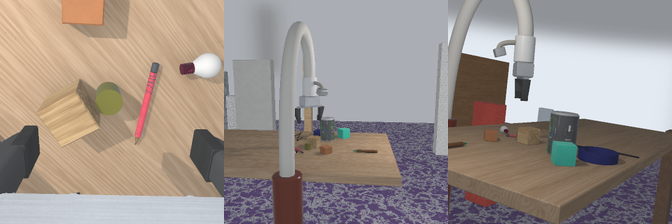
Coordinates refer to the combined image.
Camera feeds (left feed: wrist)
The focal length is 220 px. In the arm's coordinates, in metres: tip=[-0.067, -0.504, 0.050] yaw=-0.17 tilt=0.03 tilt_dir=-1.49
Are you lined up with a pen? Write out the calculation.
Pen: pixel (146, 100)
Going straight down, the gripper lands at: (109, 90)
Offset right in the image: about 0.044 m
Offset up in the image: about -0.018 m
Image right, in the arm's axes = (cos(yaw), sin(yaw)) = (cos(-0.17), sin(-0.17)) = (0.986, -0.169)
Image up, in the arm's axes = (-sin(yaw), cos(yaw)) = (0.169, 0.986)
Move = offset right * image right + offset up * image up = 0.044 * (0.986, -0.169) + (-0.018) * (0.169, 0.986) = (0.040, -0.025) m
Target = tip + move = (-0.067, -0.504) + (0.040, -0.025) = (-0.027, -0.529) m
Length of the move = sqrt(0.040^2 + (-0.025)^2) = 0.047 m
Lined up (within 0.02 m)? 0.047 >= 0.02, so no
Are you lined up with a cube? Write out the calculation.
Cube: pixel (70, 113)
Going straight down, the gripper lands at: (109, 90)
Offset right in the image: about -0.039 m
Offset up in the image: about -0.018 m
Image right, in the arm's axes = (cos(yaw), sin(yaw)) = (cos(-0.17), sin(-0.17)) = (0.986, -0.169)
Image up, in the arm's axes = (-sin(yaw), cos(yaw)) = (0.169, 0.986)
Move = offset right * image right + offset up * image up = -0.039 * (0.986, -0.169) + (-0.018) * (0.169, 0.986) = (-0.041, -0.011) m
Target = tip + move = (-0.067, -0.504) + (-0.041, -0.011) = (-0.108, -0.515) m
Length of the move = sqrt((-0.041)^2 + (-0.011)^2) = 0.042 m
Lined up (within 0.02 m)? 0.042 >= 0.02, so no
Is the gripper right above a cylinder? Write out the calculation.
Cylinder: pixel (108, 98)
Going straight down, the gripper lands at: (109, 90)
Offset right in the image: about -0.001 m
Offset up in the image: about -0.008 m
Image right, in the arm's axes = (cos(yaw), sin(yaw)) = (cos(-0.17), sin(-0.17)) = (0.986, -0.169)
Image up, in the arm's axes = (-sin(yaw), cos(yaw)) = (0.169, 0.986)
Move = offset right * image right + offset up * image up = -0.001 * (0.986, -0.169) + (-0.008) * (0.169, 0.986) = (-0.002, -0.008) m
Target = tip + move = (-0.067, -0.504) + (-0.002, -0.008) = (-0.069, -0.512) m
Length of the move = sqrt((-0.002)^2 + (-0.008)^2) = 0.008 m
Lined up (within 0.02 m)? 0.008 < 0.02, so yes
